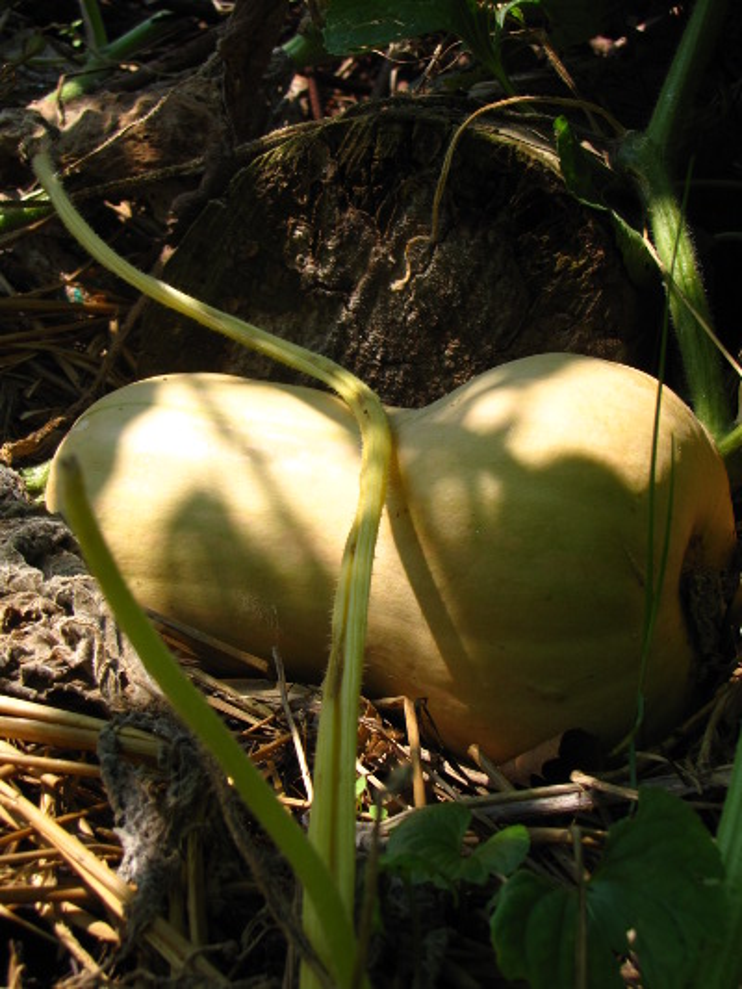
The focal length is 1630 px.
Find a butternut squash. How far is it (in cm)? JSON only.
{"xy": [447, 539], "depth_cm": 52.7}
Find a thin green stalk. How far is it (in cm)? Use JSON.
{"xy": [114, 54], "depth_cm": 82.9}
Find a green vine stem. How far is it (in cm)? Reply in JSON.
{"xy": [681, 282], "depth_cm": 59.7}
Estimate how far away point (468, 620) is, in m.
0.522
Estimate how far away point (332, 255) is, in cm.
65.0
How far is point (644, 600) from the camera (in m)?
0.516
